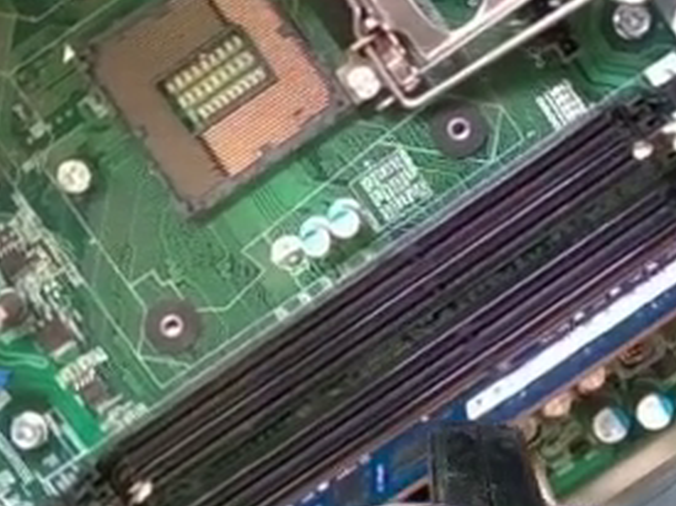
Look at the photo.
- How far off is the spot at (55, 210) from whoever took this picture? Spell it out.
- Eight inches
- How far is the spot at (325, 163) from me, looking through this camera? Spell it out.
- Eight inches
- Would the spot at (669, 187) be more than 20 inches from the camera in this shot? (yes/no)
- No
